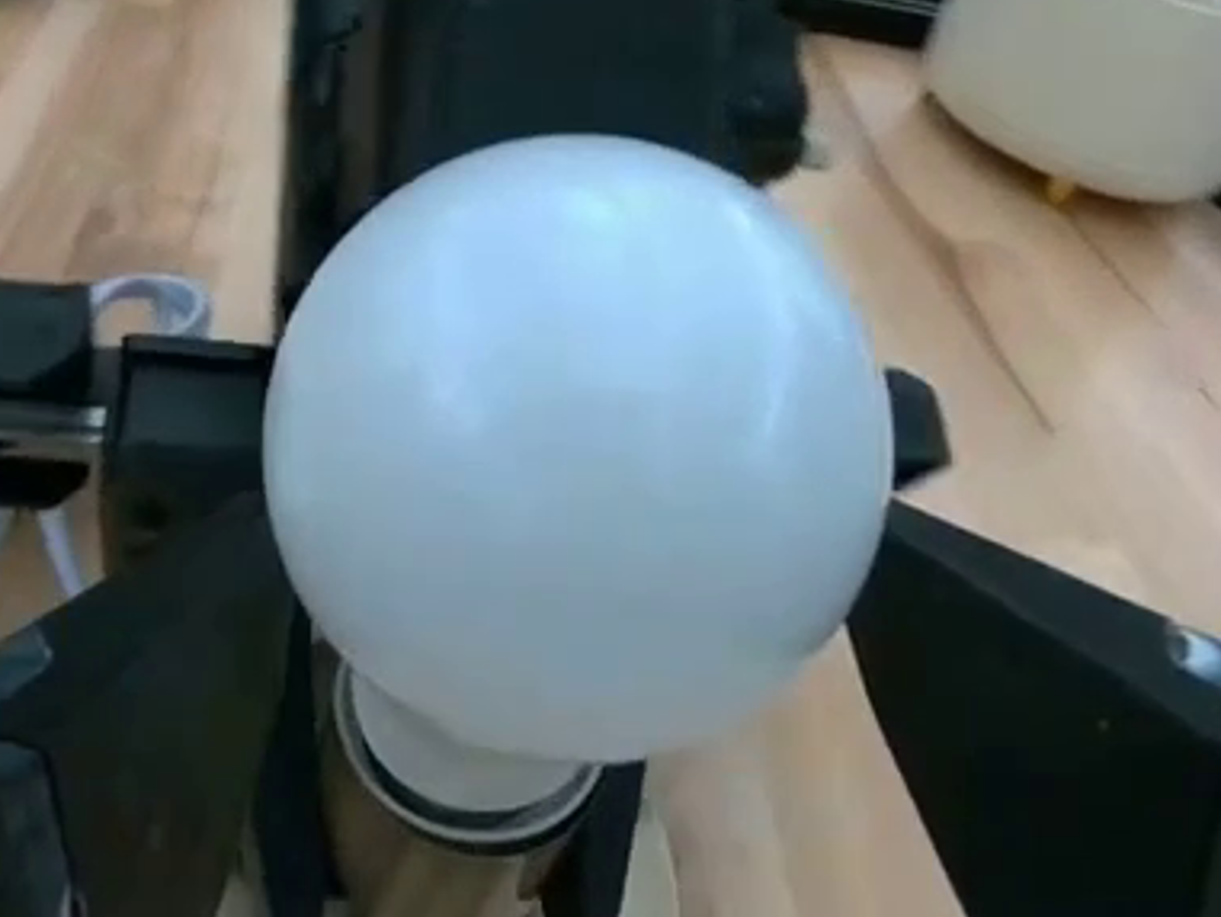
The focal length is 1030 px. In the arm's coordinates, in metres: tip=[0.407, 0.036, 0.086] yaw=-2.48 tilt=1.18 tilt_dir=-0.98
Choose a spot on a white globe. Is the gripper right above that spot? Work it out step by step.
White globe: at (581, 412)
Where the gripper would land: (566, 515)
Gap right in the picture ≈ -0.006 m
Gap up in the picture ≈ -0.011 m (as if seen from straight overhead; perspective puts the point's pixel above the landing spot)
Picture right, in the arm's axes = (cos(yaw), sin(yaw)) = (cos(-2.48), sin(-2.48)) = (-0.789, -0.614)
Picture up, in the arm's axes = (-sin(yaw), cos(yaw)) = (0.614, -0.789)
Move = gap right × picture right + gap up × picture up = -0.006 × (-0.789, -0.614) + (-0.011) × (0.614, -0.789) = (-0.002, 0.012) m
New position = tip + move = (0.407, 0.036) + (-0.002, 0.012) = (0.405, 0.048) m
Length of the move = √((-0.002)² + 0.012²) = 0.012 m
Lined up (within 0.02 m)? 0.012 < 0.02, so yes
